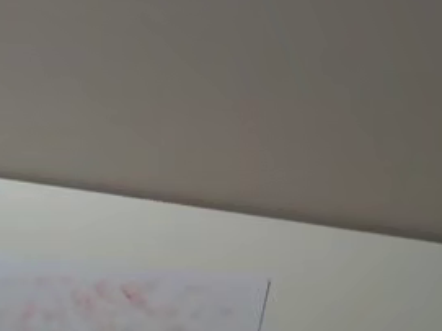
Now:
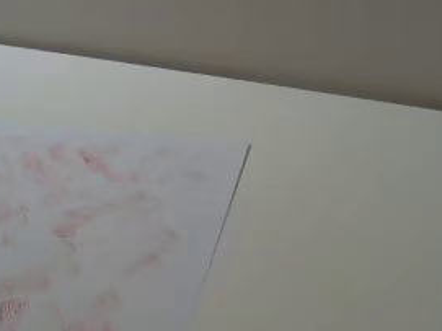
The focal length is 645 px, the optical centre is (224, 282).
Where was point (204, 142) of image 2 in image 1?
[230, 277]
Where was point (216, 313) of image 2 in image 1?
out of view
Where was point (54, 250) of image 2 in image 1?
out of view
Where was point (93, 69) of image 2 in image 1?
[125, 207]
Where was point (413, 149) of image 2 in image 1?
[413, 280]
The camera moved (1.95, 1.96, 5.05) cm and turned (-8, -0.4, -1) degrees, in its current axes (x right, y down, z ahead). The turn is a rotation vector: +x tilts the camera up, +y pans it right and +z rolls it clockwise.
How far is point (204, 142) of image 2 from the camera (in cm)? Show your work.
In image 1: (230, 277)
Lens distortion: small
With the camera's turn undone = (230, 277) rotated by (8, 0.4, 1) degrees = (235, 186)
Shift in y = 186 - 142 = 44 px
Pixels from centre = 186 - 282 = -96 px
Depth = (focal length * move down - pixels from centre * move ahead) / shift = (645 * 1.96 - (-96) * 5.05) / 44 = (1264.2 - (-484.8)) / 44 = 1749 / 44 = 39.8 cm
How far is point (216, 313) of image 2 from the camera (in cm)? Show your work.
In image 1: out of view, so can't triangulate
Depth: about 27.3 cm
